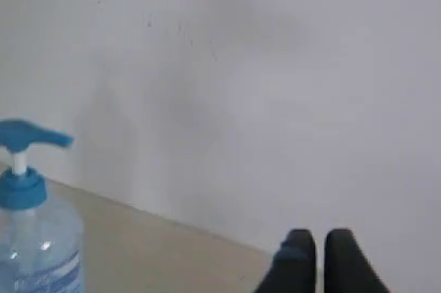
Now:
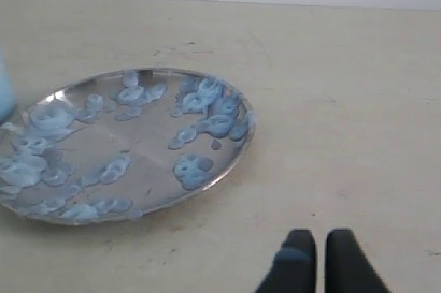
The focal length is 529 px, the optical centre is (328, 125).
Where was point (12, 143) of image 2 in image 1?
out of view
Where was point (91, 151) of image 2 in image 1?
out of view
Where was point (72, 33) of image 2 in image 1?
[151, 282]
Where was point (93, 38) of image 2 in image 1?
out of view
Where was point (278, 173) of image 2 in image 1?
out of view
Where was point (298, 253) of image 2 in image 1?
on the gripper
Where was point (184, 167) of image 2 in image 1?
out of view
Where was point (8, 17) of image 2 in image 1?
[100, 245]
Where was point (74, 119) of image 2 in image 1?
out of view
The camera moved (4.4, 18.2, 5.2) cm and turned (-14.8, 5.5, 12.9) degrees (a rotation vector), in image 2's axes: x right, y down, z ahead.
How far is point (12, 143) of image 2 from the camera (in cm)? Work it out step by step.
In image 1: out of view, so can't triangulate
Depth ~ 43.3 cm
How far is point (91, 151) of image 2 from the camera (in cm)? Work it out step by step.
In image 1: out of view, so can't triangulate
Depth ~ 43.9 cm
